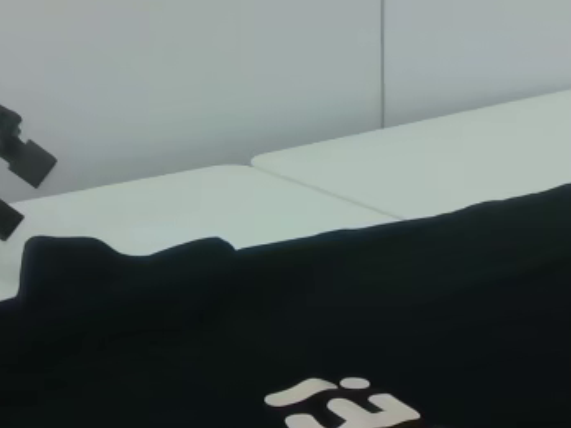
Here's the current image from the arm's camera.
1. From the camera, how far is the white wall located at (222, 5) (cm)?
The depth is 90.0 centimetres.
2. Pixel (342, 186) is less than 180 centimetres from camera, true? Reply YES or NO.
YES
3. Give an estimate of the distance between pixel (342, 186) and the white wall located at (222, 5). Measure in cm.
Somewhere around 21.7 centimetres.
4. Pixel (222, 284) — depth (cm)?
Pixel (222, 284) sits about 58.0 centimetres away.
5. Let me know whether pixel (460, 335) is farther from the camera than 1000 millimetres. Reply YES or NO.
NO
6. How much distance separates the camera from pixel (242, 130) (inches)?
Its depth is about 37.0 inches.
